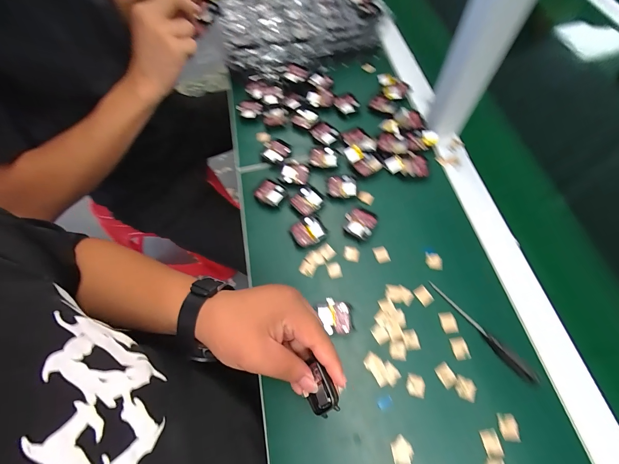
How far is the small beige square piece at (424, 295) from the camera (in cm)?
34.1
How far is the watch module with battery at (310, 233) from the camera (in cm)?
38.0
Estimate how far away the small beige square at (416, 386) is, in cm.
30.0
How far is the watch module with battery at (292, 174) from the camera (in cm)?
42.1
